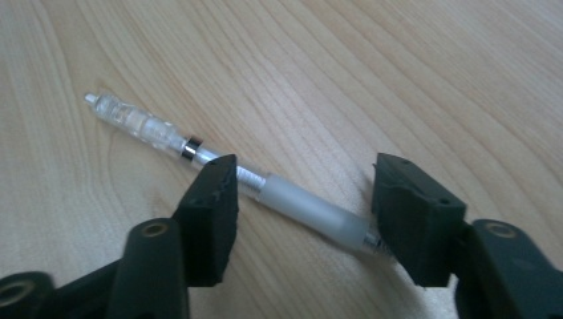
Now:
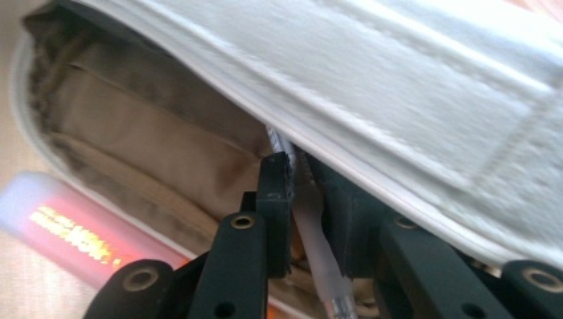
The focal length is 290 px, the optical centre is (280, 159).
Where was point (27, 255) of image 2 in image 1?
out of view
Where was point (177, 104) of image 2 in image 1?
out of view
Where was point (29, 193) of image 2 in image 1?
out of view
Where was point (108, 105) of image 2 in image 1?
out of view
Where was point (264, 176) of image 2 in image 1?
on the gripper
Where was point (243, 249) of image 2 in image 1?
on the gripper
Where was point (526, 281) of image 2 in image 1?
on the gripper
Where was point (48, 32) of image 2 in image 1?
out of view
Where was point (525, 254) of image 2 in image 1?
out of view
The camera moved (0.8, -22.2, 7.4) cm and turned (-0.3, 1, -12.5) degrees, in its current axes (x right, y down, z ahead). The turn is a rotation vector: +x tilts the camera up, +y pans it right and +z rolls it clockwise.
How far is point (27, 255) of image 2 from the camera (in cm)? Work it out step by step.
Match in image 1: out of view, so can't triangulate
Depth: about 11.8 cm
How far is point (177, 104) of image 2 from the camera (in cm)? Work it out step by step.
Match in image 1: out of view, so can't triangulate
Depth: about 13.5 cm
